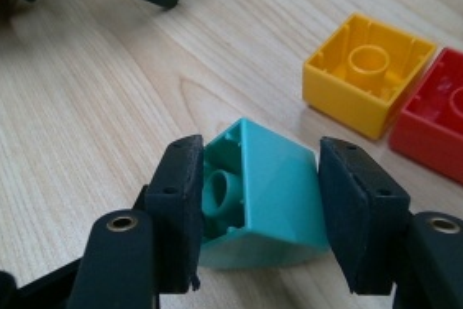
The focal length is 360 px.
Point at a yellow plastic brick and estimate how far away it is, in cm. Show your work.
Location: (365, 68)
Edge pixels: (333, 117), (388, 25)
Apparent size = sqrt((388 - 333)^2 + (117 - 25)^2) = 107 px
Actual size ≈ 3.6 cm
Depth = focal length * actual size / apparent size = 360 * 3.6 / 107 = 12.1 cm
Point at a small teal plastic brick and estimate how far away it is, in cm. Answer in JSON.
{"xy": [260, 198], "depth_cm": 8.1}
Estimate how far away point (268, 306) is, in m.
0.104
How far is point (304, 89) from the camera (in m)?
0.129
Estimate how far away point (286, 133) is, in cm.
13.4
